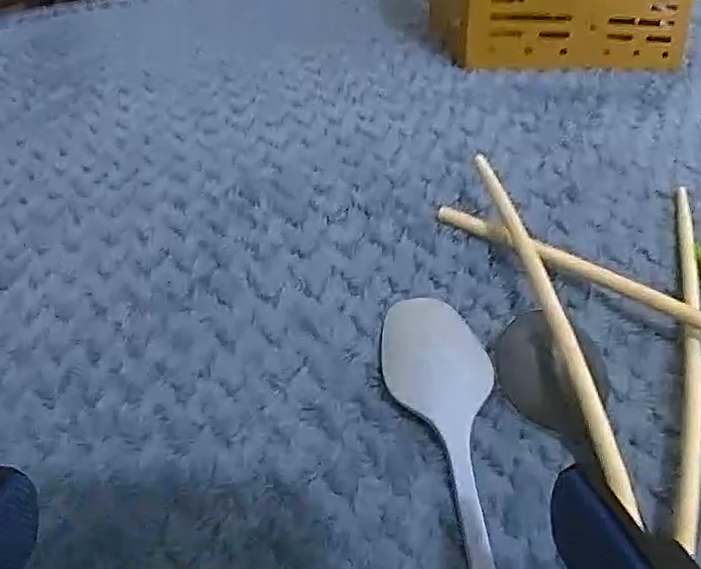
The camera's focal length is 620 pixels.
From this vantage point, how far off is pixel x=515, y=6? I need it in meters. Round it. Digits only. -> 0.30
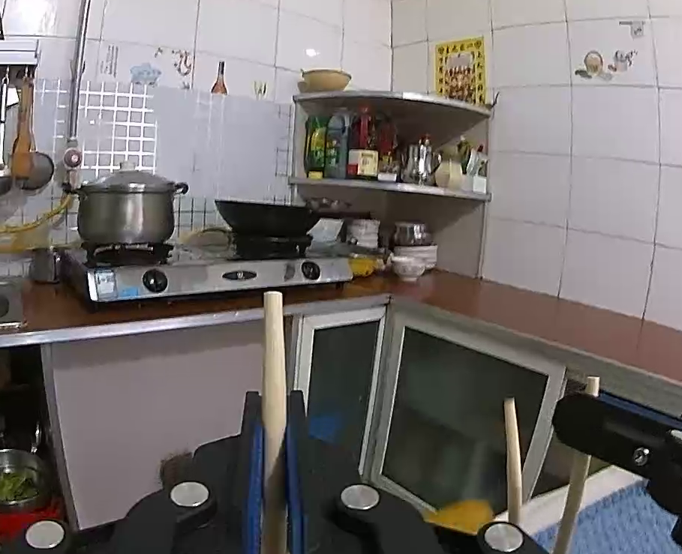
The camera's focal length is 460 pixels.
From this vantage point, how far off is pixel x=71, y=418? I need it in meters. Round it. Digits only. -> 0.79
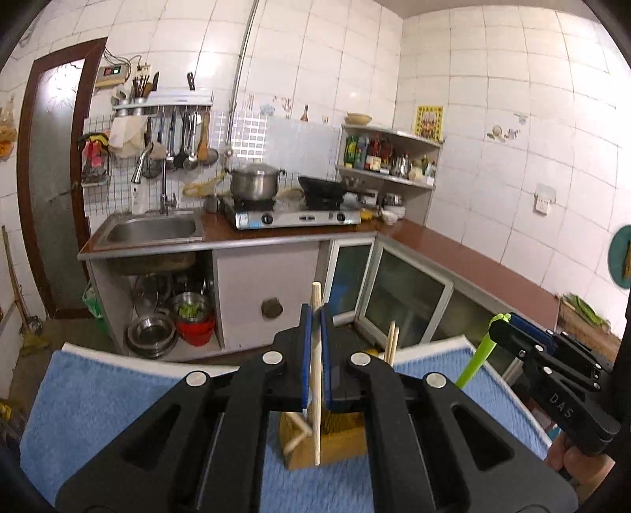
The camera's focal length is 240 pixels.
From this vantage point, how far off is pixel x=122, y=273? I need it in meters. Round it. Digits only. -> 0.82
